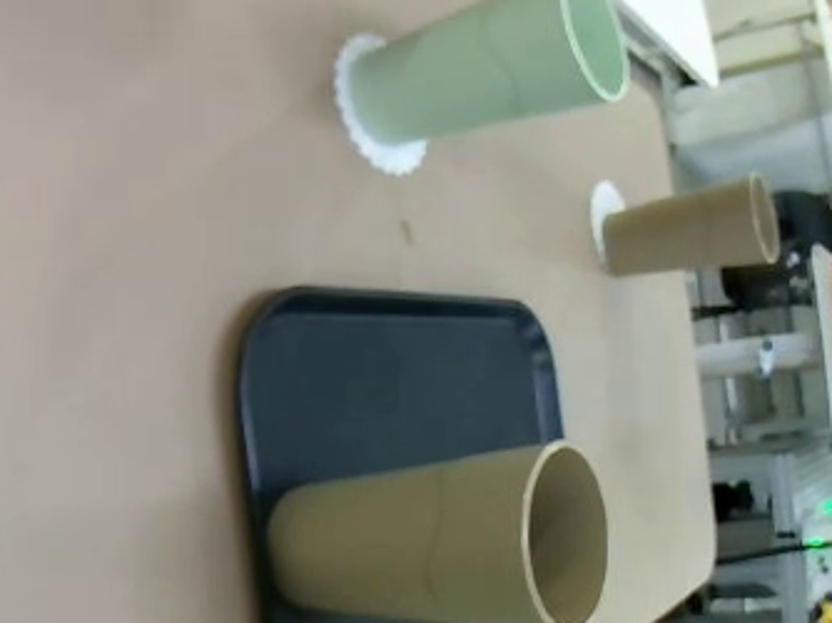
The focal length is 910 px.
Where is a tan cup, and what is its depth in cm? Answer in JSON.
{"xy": [489, 542], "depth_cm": 36.6}
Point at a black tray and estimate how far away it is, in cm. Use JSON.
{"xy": [354, 380], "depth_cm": 52.6}
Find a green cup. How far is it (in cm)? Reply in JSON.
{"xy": [539, 51], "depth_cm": 46.9}
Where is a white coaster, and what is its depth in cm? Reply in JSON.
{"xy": [394, 158], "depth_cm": 57.8}
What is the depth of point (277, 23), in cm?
48.9
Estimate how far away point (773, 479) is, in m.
2.306
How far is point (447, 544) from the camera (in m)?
0.378
